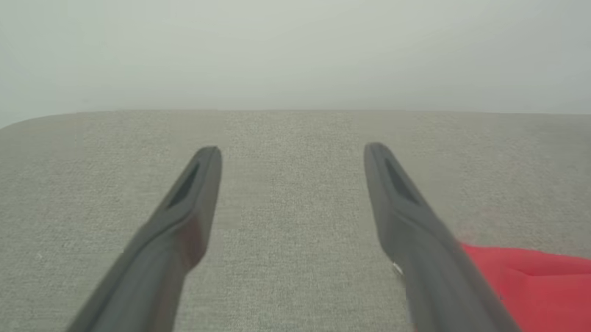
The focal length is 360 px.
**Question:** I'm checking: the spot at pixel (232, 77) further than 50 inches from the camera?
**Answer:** no

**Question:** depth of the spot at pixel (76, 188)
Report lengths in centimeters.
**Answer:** 34.4

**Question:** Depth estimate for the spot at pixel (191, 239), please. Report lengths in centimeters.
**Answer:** 8.1

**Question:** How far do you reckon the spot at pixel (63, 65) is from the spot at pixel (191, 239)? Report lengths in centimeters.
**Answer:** 72.1

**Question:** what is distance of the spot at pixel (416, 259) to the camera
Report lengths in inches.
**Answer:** 2.9

